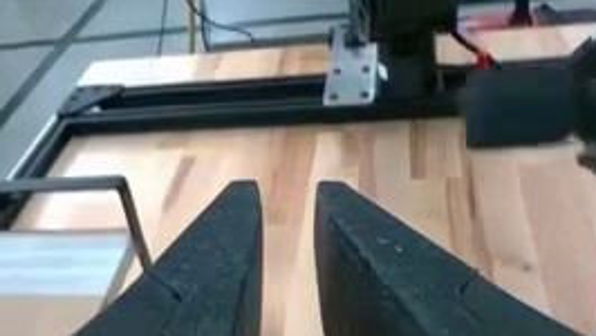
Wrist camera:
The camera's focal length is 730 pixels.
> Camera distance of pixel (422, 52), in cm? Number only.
70.5
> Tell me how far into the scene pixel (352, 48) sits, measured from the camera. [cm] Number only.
81.7
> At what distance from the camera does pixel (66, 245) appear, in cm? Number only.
38.7
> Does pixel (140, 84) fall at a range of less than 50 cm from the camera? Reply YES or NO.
NO
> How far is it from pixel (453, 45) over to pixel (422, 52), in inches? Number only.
4.2
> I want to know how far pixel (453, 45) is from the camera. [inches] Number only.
31.4
